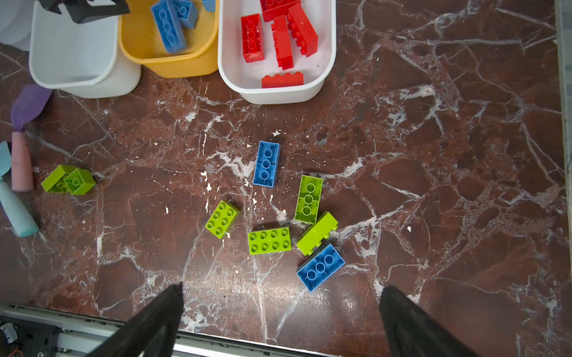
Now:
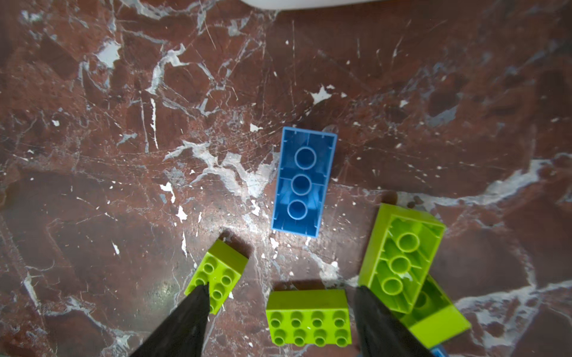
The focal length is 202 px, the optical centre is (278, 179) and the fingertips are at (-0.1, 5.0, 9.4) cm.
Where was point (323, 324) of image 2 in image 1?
[276, 237]
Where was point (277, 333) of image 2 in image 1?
[253, 245]
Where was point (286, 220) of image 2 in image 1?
[259, 179]
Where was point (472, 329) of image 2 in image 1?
[354, 246]
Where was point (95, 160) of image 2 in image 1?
[170, 161]
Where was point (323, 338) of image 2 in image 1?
[276, 246]
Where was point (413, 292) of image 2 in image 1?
[315, 213]
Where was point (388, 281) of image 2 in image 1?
[304, 208]
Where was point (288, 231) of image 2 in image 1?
[260, 186]
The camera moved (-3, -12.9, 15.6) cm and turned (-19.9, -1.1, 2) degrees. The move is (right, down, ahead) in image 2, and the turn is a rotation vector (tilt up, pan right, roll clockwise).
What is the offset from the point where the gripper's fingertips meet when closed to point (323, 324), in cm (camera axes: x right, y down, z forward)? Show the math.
Same point in image 1: (276, 237)
Lens distortion: small
Corrected for the turn = (276, 237) rotated by (19.9, 1.1, -2) degrees = (281, 165)
Disparity in y = 165 − 324 = -159 px
Pixels from centre = 165 − 179 = -14 px
Depth = (focal length × move down − pixels from centre × move ahead) ÷ disparity = (202 × (-12.9) − (-14) × 15.6) ÷ (-159) = (-2605.8 − (-218.4)) ÷ (-159) = -2387.4 ÷ (-159) = 15.0 cm
Right of the camera ≈ 3.3 cm
Down from the camera ≈ 10.1 cm
From the fingertips = (right, down, depth) − fingertips = (3.3, 10.1, 15.0) − (-0.1, 5.0, 9.4) = (3.4, 5.1, 5.6) cm
Would the fingertips close on that exact spot? no
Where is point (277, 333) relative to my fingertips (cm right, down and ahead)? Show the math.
Same point in image 1: (253, 245)
Lens distortion: small
Corrected for the turn = (253, 245) rotated by (19.9, 1.1, -2) degrees = (259, 173)
Disparity in y = 173 − 333 = -160 px
Pixels from centre = 173 − 179 = -6 px
Depth = (focal length × move down − pixels from centre × move ahead) ÷ disparity = (202 × (-12.9) − (-6) × 15.6) ÷ (-160) = (-2605.8 − (-93.6)) ÷ (-160) = -2512.2 ÷ (-160) = 15.7 cm
Right of the camera ≈ -0.1 cm
Down from the camera ≈ 11.1 cm
From the fingertips = (right, down, depth) − fingertips = (-0.1, 11.1, 15.7) − (-0.1, 5.0, 9.4) = (0.0, 6.1, 6.3) cm
Would the fingertips close on that exact spot? no
